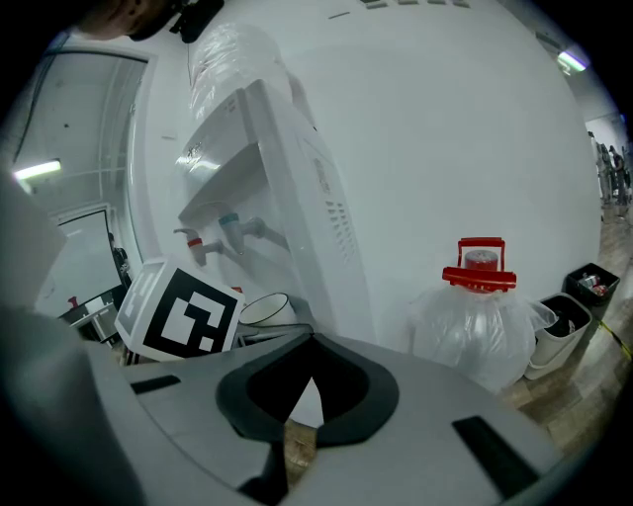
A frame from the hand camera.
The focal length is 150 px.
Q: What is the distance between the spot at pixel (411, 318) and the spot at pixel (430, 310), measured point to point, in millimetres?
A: Roughly 90 millimetres.
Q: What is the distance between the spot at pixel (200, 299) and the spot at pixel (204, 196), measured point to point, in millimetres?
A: Roughly 189 millimetres.
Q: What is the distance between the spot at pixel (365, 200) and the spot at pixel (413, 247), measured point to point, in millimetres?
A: Roughly 172 millimetres.
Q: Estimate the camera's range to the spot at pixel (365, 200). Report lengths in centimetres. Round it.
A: Looks like 35 centimetres.
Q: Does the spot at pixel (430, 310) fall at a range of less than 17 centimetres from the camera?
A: no
